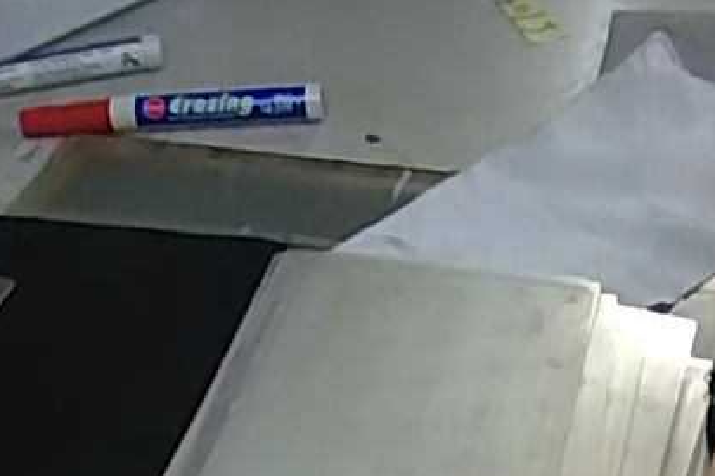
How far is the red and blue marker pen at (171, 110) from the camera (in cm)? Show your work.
Edges: (18, 120), (323, 102)
True size across the view ~ 14.0 cm
Size in pixels = sqrt((323 - 18)**2 + (120 - 102)**2) = 306 px
Focal length ~ 1130 px
Depth = focal length * true size / size in pixels = 1130 * 14.0 / 306 = 51.7 cm
